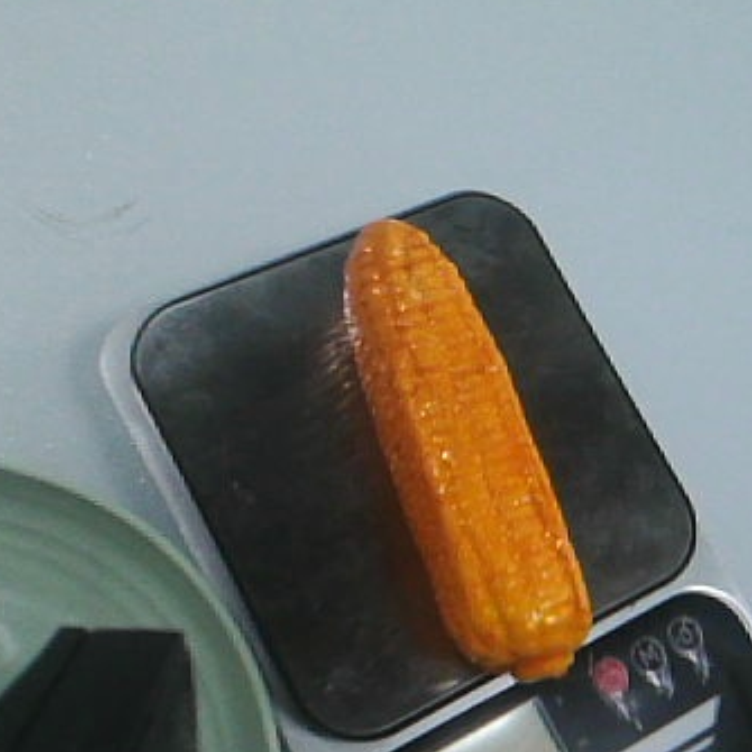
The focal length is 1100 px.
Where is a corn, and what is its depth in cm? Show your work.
Pixel: (463, 459)
Endpoints: (379, 223), (542, 677)
Size in the image = sqrt((542 - 379)^2 + (677 - 223)^2) = 482 px
Actual size ≈ 13.5 cm
Depth = focal length * actual size / size in the image = 1100 * 13.5 / 482 = 30.8 cm
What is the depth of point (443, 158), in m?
0.410
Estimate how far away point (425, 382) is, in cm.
29.8
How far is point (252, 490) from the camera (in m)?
0.316
